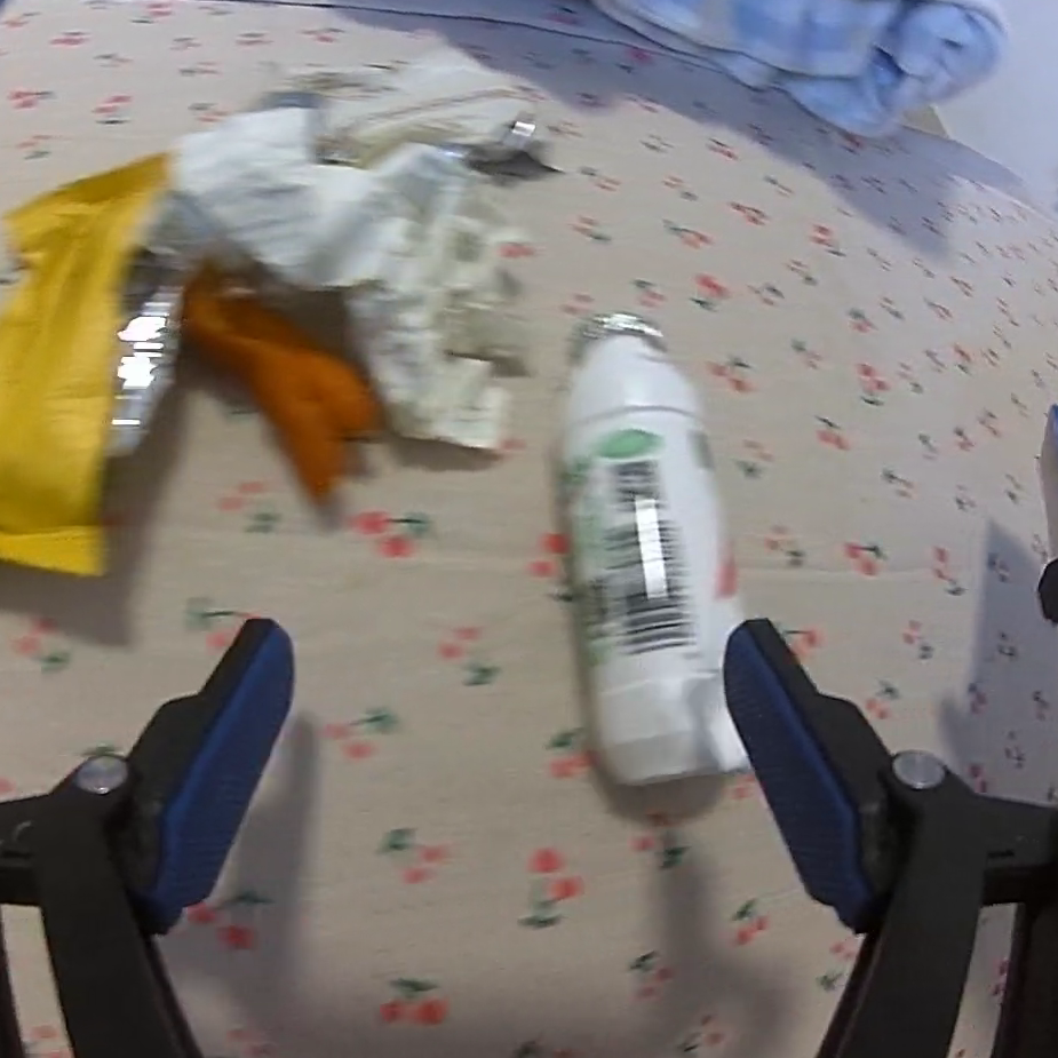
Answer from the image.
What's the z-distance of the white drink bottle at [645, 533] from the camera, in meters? About 0.152 m.
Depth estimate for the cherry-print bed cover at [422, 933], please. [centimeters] About 12.4 cm.
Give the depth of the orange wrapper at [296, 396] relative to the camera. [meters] About 0.158 m.
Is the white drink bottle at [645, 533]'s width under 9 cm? Yes.
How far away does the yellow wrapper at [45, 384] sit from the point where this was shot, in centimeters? About 12.4 cm.
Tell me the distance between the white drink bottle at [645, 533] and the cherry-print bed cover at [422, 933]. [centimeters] About 10.2 cm.
